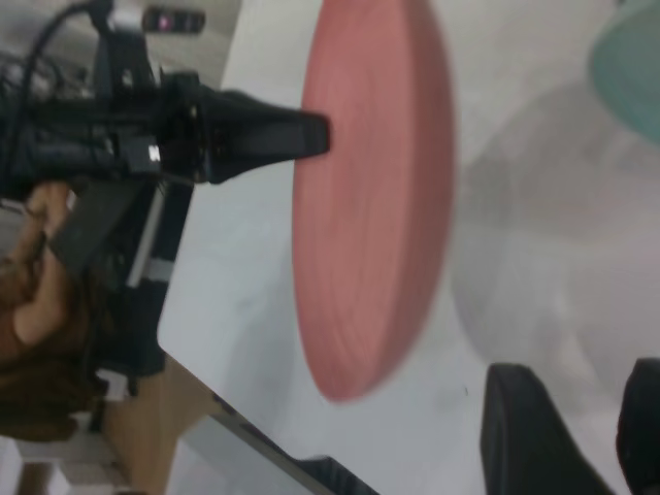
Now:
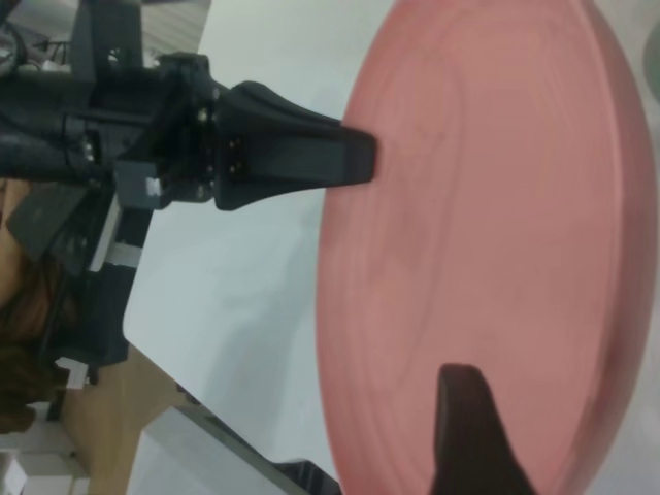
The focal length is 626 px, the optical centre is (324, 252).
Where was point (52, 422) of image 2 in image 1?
[93, 432]
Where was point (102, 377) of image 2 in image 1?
[141, 389]
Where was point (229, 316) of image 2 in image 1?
[255, 326]
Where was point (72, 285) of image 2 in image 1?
[111, 299]
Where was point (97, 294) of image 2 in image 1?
[134, 307]
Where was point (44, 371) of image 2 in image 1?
[85, 383]
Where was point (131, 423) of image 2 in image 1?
[169, 432]
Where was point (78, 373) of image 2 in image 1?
[118, 385]
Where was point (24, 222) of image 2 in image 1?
[65, 240]
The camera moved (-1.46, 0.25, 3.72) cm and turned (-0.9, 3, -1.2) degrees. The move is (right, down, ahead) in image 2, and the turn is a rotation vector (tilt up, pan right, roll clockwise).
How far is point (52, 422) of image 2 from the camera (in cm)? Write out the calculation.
Same point in image 1: (93, 432)
Lens distortion: small
Corrected for the turn = (93, 432) rotated by (0.9, -3, 1.2) degrees = (52, 420)
Disparity in y = 420 - 422 = -2 px, too small to triangulate
Estimated depth: about 283.0 cm
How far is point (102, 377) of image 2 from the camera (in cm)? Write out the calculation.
Same point in image 1: (141, 389)
Lens distortion: small
Corrected for the turn = (141, 389) rotated by (0.9, -3, 1.2) degrees = (103, 377)
Disparity in x = 103 - 102 = 1 px, too small to triangulate
Estimated depth: about 259.7 cm
